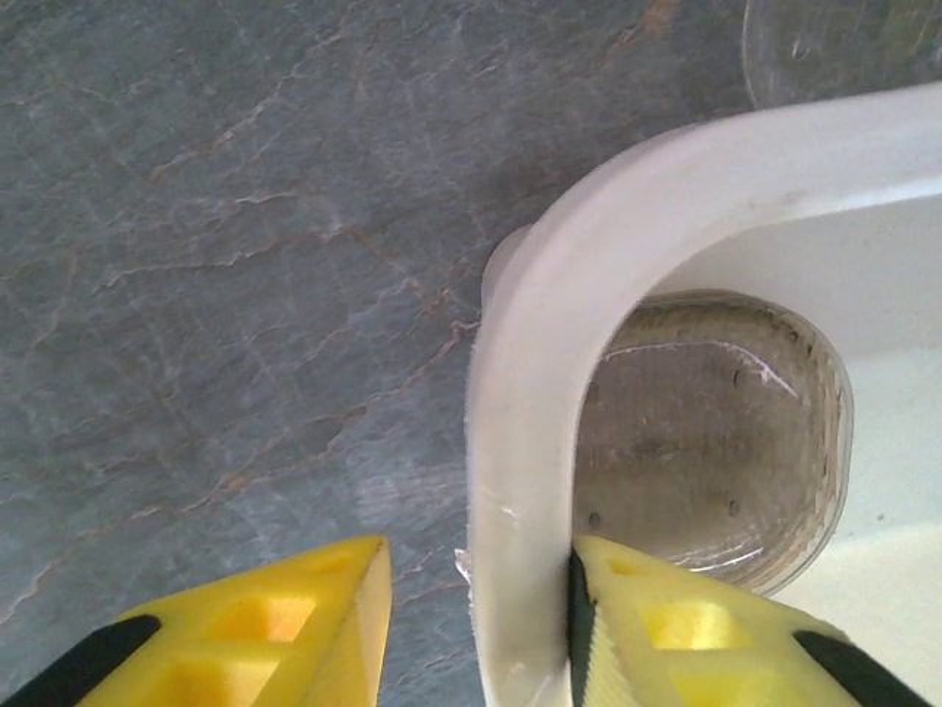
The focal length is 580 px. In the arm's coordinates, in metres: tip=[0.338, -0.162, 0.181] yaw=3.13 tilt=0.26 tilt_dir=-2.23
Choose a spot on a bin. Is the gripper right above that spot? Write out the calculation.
Bin: at (527, 383)
Spot straight below the gripper: (469, 561)
Error right in the image ≈ 0.010 m
Error up in the image ≈ 0.030 m
Image right, in the arm's axes = (cos(yaw), sin(yaw)) = (cos(3.13), sin(3.13)) = (-1.000, 0.012)
Image up, in the arm's axes = (-sin(yaw), cos(yaw)) = (-0.012, -1.000)
Move = error right × image right + error up × image up = 0.010 × (-1.000, 0.012) + 0.030 × (-0.012, -1.000) = (-0.010, -0.030) m
Target = tip + move = (0.338, -0.162) + (-0.010, -0.030) = (0.328, -0.192) m
Distance to move = √((-0.010)² + (-0.030)²) = 0.032 m
Lined up (within 0.02 m)? 0.032 ≥ 0.02, so no
